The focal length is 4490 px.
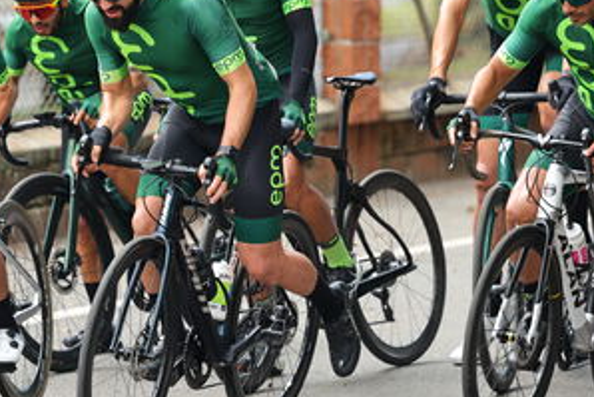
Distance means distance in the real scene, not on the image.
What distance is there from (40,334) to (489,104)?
1.94 meters

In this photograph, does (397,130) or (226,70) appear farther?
(397,130)

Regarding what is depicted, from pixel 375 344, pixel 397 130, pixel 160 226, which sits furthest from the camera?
pixel 397 130

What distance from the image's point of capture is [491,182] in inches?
765

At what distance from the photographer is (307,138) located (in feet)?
60.1

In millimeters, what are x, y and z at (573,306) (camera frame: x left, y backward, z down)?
(-1010, -16430, 394)

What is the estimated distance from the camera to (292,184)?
18.1 metres

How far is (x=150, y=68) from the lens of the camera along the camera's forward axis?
16.0 meters

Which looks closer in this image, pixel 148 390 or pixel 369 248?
pixel 148 390

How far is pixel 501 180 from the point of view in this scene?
1872 cm

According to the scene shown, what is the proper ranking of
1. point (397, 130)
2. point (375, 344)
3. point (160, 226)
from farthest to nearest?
point (397, 130)
point (375, 344)
point (160, 226)

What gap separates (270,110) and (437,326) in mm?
3432

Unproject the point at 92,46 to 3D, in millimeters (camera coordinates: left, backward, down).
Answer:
(818, -17952, -607)

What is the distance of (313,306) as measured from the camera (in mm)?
17462

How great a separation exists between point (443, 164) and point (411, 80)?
0.90 metres

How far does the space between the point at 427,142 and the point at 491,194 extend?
1269cm

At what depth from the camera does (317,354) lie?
19.5 metres

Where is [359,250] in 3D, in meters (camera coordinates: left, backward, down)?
(-0.26, -18.81, 0.22)

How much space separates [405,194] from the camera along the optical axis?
19.6m

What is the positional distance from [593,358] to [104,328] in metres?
2.44

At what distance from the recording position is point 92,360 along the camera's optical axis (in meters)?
14.6

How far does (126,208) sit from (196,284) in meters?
2.88

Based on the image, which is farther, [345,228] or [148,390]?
[345,228]
